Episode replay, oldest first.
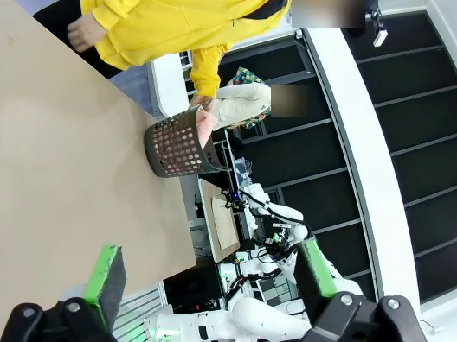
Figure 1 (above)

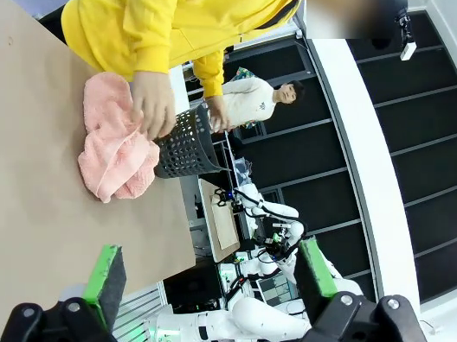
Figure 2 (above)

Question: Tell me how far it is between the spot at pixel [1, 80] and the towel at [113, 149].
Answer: roughly 28cm

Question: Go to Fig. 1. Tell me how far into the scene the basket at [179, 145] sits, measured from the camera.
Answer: roughly 98cm

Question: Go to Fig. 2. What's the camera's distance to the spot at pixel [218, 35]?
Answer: roughly 82cm

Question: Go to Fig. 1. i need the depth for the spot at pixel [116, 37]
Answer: roughly 76cm

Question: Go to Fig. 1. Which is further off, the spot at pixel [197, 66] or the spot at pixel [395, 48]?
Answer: the spot at pixel [395, 48]

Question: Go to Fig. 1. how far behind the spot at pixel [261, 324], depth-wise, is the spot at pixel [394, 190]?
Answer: roughly 297cm

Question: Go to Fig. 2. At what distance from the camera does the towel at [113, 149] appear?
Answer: roughly 63cm

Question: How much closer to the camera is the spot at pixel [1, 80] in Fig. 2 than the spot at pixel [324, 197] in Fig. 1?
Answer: 393cm

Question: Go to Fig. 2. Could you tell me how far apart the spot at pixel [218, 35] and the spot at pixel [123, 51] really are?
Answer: roughly 27cm

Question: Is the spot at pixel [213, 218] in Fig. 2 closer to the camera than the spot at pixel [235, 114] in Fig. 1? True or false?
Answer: true

